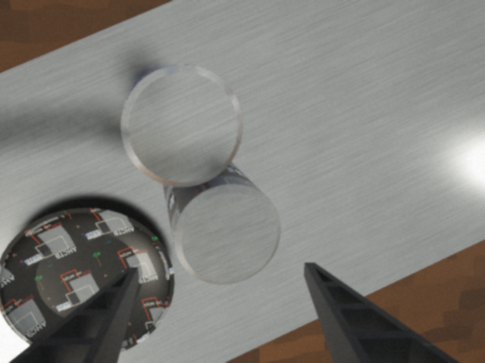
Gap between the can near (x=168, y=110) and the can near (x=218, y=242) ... 0.5 centimetres
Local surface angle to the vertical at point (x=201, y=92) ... 90°
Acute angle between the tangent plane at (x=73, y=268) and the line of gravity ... 90°
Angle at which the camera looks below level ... 67°
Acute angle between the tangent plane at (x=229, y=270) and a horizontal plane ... 0°
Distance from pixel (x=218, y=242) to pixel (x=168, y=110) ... 8.2 centimetres
